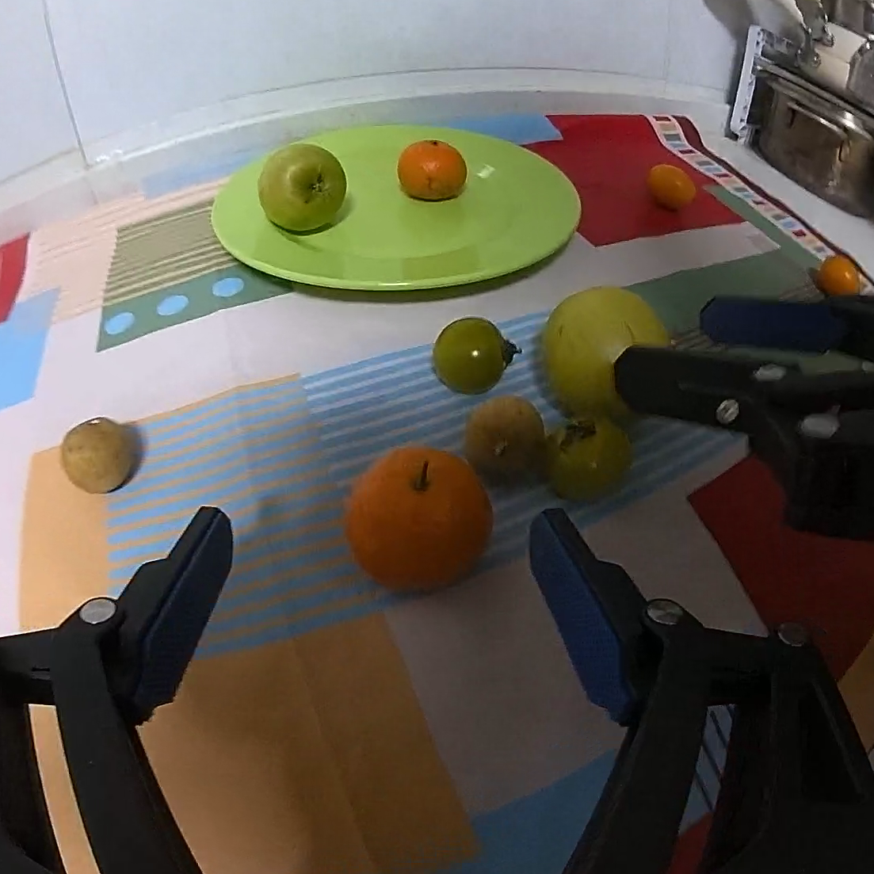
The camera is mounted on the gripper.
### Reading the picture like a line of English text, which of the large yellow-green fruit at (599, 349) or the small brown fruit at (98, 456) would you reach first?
The small brown fruit.

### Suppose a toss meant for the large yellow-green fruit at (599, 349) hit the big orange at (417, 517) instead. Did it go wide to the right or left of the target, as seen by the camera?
Left.

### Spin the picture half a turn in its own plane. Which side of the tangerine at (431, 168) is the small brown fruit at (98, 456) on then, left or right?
Right.

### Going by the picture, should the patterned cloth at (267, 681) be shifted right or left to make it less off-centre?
Right.

